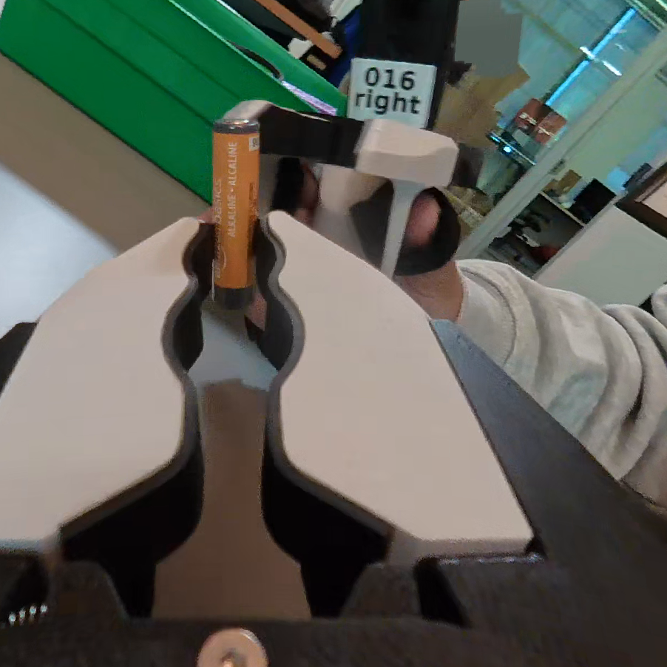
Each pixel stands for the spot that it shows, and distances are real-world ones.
Going straight from point x=95, y=611 to point x=374, y=155 covers 12.8 centimeters.
Of point x=374, y=155 and point x=95, y=611, the one with the larger depth is point x=374, y=155.
Measured point to point, point x=94, y=364 and point x=614, y=251 are 335.5 centimeters apart.
Seen from the camera, point x=94, y=364 lies at a depth of 8.2 centimeters.
The scene depth at point x=614, y=251 is 312.7 centimeters.
